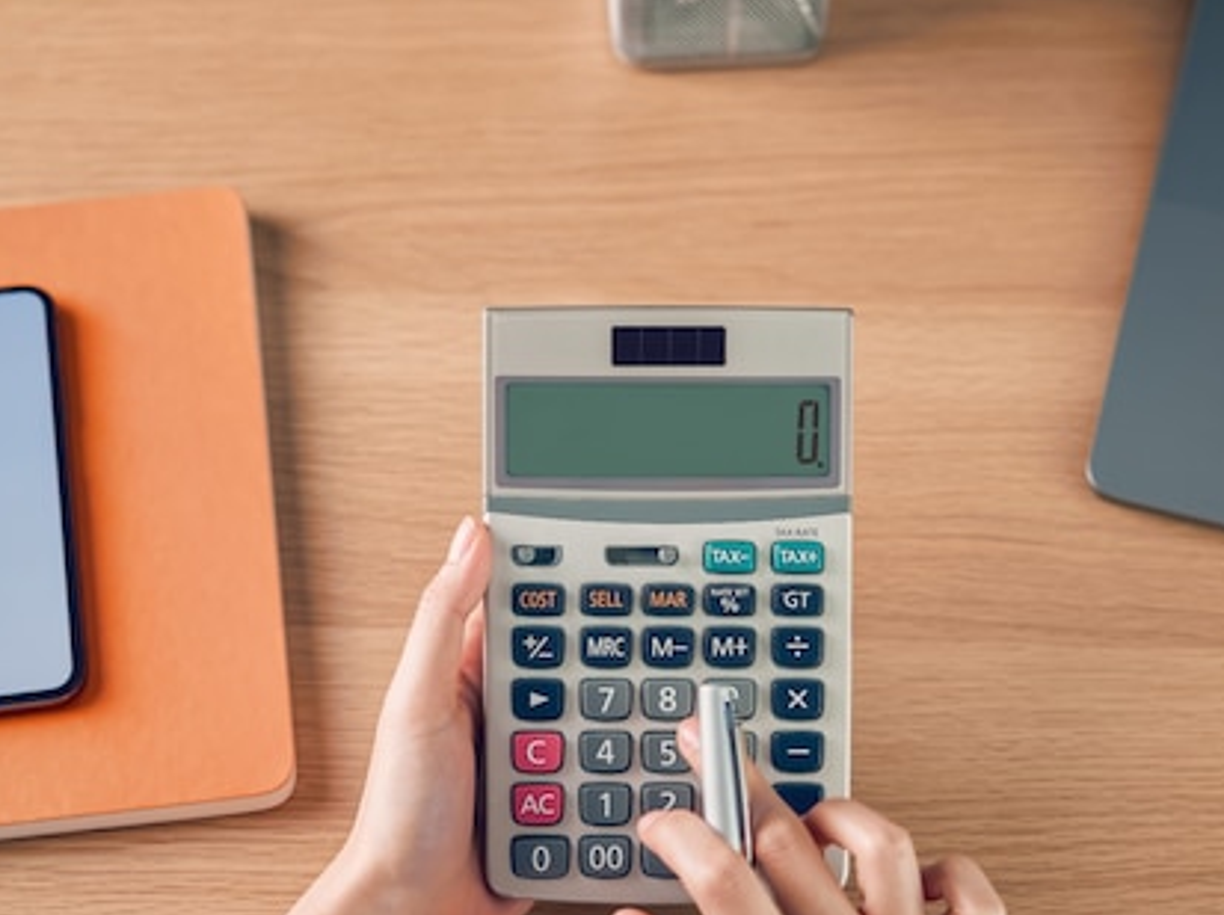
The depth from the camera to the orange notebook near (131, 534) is 32.7 inches.
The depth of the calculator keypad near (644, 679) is 31.2 inches.
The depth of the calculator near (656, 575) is 31.4 inches.
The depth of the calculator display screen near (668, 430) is 31.7 inches.
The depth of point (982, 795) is 32.4 inches.
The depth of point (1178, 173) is 34.4 inches.
